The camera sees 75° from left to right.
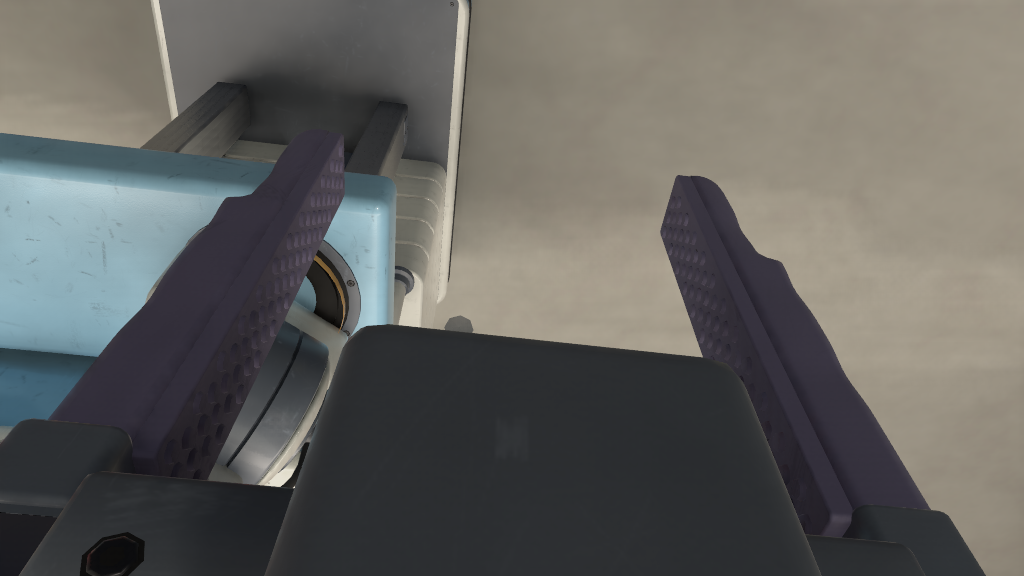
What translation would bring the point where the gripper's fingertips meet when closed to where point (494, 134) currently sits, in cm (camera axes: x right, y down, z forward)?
(-3.9, -32.6, 136.0)

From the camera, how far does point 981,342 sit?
1.863 metres

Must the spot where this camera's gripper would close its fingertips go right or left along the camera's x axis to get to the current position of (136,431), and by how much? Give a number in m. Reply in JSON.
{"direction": "left", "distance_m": 0.044}

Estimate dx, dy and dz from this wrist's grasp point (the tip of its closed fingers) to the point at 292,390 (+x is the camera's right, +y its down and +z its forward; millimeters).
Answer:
(-124, 84, 213)

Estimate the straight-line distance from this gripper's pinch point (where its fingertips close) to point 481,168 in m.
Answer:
1.433

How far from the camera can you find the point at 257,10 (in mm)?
1168

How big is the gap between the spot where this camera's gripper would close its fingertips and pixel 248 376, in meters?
0.083

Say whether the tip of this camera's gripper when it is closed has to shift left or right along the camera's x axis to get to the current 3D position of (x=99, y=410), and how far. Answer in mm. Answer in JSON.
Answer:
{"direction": "left", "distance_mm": 49}

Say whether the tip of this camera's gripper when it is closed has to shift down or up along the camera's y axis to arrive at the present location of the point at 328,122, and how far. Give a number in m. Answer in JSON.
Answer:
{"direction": "up", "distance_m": 0.293}

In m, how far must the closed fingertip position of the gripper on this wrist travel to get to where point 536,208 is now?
1.478

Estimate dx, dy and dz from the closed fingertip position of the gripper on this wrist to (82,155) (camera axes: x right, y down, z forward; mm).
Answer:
(-292, -64, 287)

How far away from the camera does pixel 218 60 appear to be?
1.218 meters

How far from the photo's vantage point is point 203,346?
93 millimetres

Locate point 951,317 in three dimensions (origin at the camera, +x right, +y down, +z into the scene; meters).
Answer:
(1.198, 0.080, 1.814)

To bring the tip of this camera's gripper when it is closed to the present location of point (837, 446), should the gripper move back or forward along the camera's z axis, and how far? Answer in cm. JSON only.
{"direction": "back", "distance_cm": 7.6}

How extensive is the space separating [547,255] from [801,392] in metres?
1.615

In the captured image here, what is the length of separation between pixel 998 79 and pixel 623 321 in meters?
1.004

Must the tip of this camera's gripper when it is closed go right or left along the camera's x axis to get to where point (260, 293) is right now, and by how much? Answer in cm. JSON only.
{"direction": "left", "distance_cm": 4.0}

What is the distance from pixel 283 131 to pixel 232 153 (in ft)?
0.347

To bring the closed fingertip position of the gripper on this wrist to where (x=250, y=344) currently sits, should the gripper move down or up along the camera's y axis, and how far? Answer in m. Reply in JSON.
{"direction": "down", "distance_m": 0.035}
